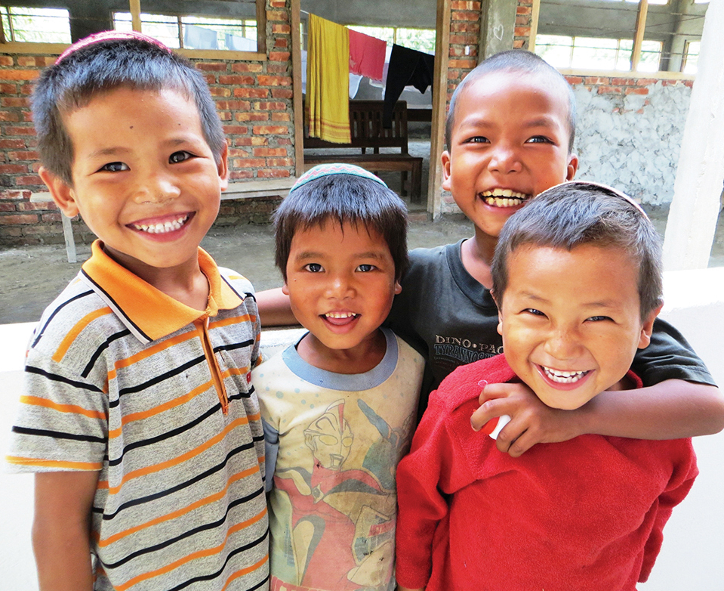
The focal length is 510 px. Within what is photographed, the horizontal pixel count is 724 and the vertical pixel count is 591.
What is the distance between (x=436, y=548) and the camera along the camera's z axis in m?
1.09

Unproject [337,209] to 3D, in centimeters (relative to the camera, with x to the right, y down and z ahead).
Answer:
(-5, -18, 106)

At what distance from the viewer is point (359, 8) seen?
10.8 meters

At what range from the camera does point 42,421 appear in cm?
74

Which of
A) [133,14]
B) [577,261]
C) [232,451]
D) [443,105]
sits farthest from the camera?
[443,105]

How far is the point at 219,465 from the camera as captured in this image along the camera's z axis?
0.93 m

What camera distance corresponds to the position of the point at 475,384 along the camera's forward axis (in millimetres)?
971

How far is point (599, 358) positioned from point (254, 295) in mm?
710

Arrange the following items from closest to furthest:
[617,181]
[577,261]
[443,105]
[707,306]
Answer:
[577,261] → [707,306] → [443,105] → [617,181]

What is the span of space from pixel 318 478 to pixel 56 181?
75 cm

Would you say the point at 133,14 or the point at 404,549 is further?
the point at 133,14

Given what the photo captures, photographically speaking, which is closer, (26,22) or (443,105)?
(443,105)

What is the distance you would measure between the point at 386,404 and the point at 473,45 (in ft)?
19.8

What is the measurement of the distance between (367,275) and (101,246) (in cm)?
51

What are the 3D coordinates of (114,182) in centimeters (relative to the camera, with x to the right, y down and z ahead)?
(-40, -18, 82)

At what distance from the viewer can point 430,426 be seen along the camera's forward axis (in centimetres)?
101

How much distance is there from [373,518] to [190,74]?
969 mm

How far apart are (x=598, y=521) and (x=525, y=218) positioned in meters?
0.56

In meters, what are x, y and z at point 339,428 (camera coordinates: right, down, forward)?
(-0.05, 0.28, 1.06)

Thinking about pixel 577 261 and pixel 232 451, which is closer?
pixel 577 261

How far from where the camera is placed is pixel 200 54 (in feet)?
17.5

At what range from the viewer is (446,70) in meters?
6.03

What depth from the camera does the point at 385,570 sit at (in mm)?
1122
